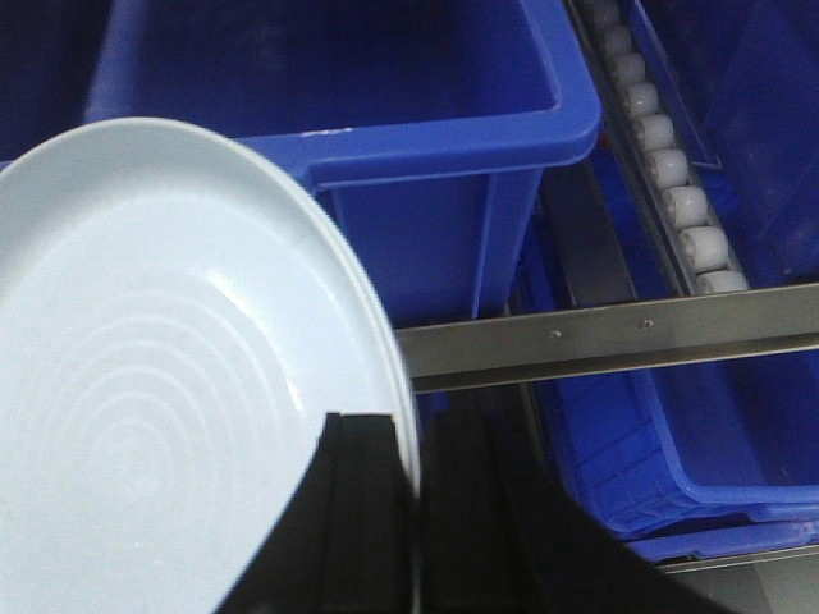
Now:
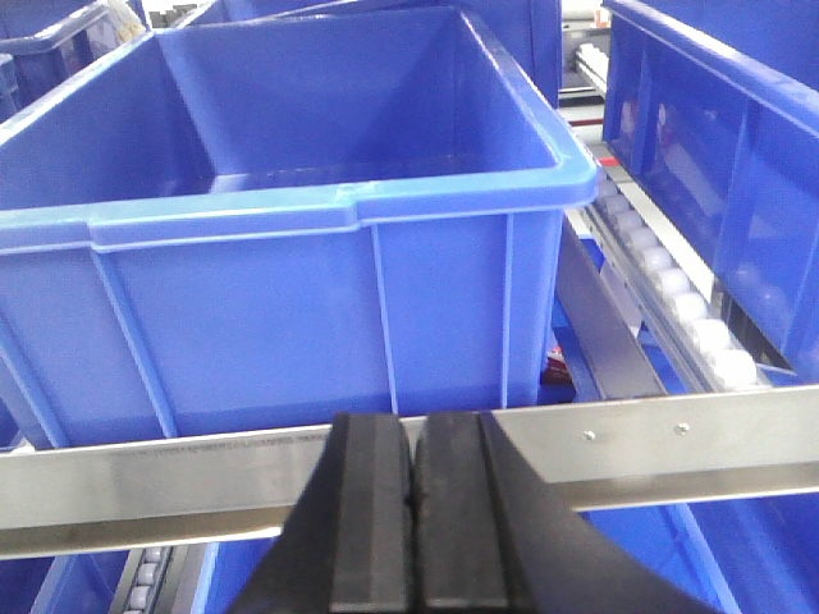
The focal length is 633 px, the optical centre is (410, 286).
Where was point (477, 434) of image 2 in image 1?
on the gripper
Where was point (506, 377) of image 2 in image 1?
[477, 299]
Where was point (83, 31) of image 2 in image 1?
out of view
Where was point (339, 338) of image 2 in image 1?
hidden
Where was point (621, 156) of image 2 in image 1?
out of view
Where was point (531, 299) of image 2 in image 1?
[509, 232]
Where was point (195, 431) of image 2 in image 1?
hidden
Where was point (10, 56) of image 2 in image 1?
out of view
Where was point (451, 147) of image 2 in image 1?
out of view
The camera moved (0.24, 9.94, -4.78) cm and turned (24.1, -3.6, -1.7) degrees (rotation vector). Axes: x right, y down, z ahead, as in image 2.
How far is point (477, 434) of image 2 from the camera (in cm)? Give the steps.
In image 1: it moves with the camera, so can't triangulate
Depth ≈ 10.6 cm
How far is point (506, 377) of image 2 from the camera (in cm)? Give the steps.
In image 1: (477, 299)
Lens distortion: small
Corrected for the turn = (477, 299) rotated by (-24.1, 3.6, 1.7) degrees = (523, 589)
Parallax in y = 589 - 377 = 212 px
Pixels from centre = 589 - 286 = 303 px
Depth = (focal length · move down - pixels from centre · move ahead) / parallax = (633 · 9.94 - 303 · (-4.78)) / 212 = (6292.02 - (-1448.34)) / 212 = 7740.36 / 212 = 36.5 cm
